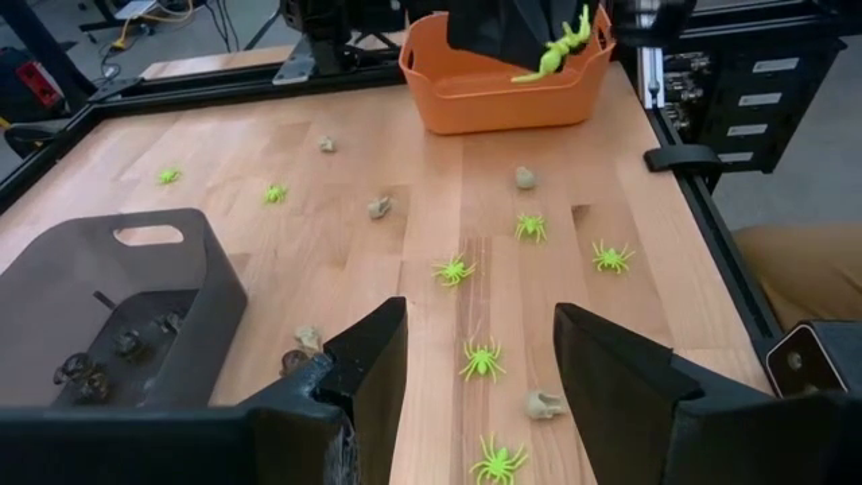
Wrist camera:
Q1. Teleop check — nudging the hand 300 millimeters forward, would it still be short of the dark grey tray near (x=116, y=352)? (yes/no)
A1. No

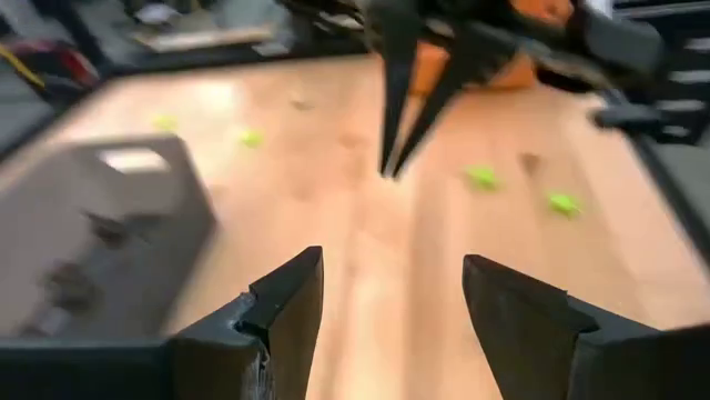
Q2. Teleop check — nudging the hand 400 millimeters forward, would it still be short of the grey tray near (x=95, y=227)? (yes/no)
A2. No

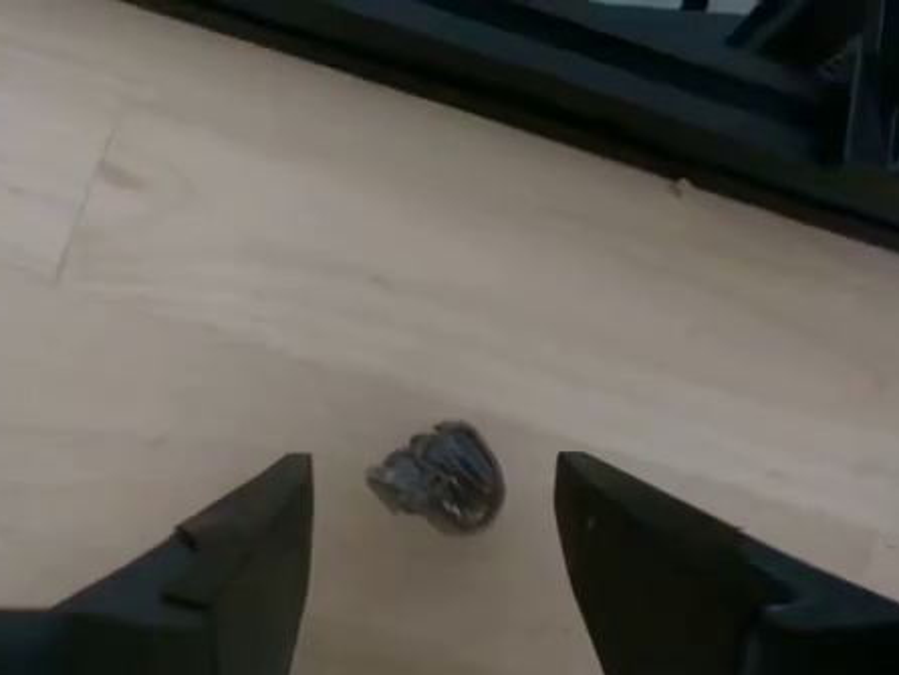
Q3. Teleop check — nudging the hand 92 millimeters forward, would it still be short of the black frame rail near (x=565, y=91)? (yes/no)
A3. No

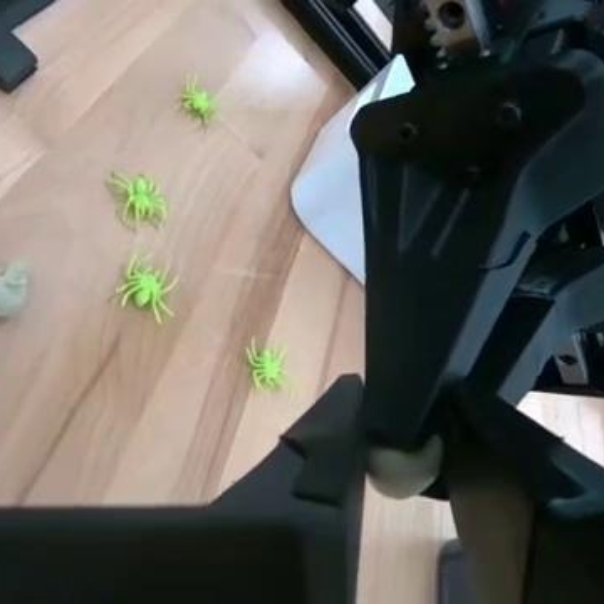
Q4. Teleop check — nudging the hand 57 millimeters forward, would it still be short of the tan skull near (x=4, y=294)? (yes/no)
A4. Yes

